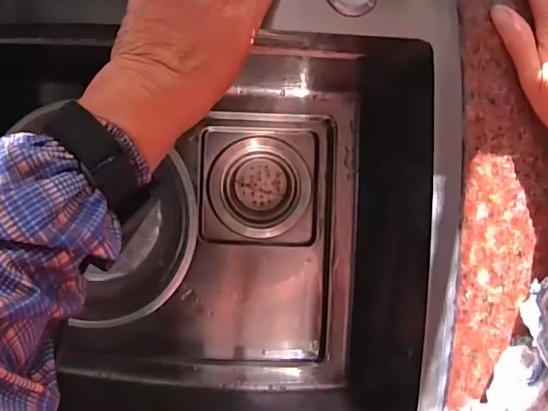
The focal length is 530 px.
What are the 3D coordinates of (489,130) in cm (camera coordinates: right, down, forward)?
(16.0, -5.1, 36.3)

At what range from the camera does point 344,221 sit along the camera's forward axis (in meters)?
0.571

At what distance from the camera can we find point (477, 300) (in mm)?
372

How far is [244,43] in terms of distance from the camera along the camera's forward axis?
30.6 centimetres

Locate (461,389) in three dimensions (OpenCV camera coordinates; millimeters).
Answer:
(143, 150, 375)

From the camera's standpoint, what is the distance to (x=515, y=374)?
0.364m

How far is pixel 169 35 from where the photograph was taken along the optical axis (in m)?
0.286

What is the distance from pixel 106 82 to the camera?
280 mm

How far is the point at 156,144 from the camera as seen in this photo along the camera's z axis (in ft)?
0.956

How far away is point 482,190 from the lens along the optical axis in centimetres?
36.6

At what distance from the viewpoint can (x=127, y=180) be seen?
0.276 m
